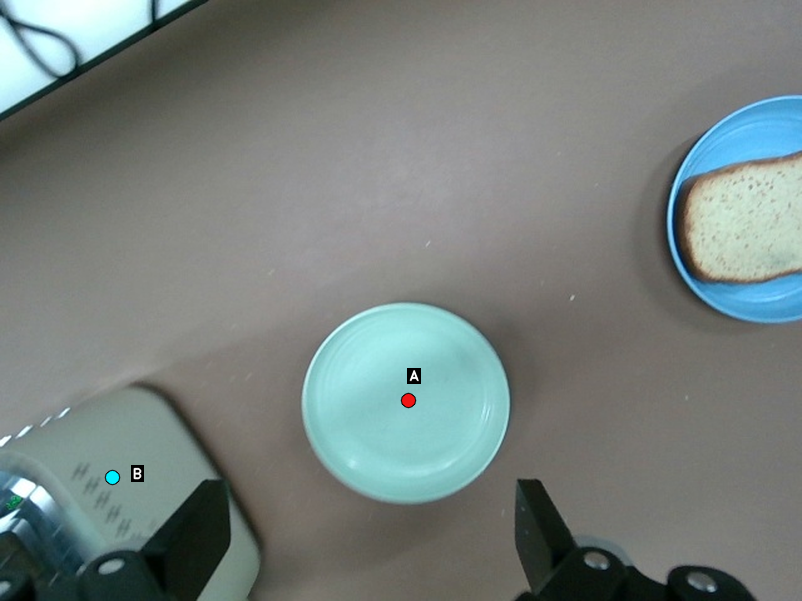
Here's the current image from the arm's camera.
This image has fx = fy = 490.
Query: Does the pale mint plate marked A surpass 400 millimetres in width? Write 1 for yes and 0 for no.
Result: 0
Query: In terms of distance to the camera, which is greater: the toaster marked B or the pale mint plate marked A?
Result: pale mint plate
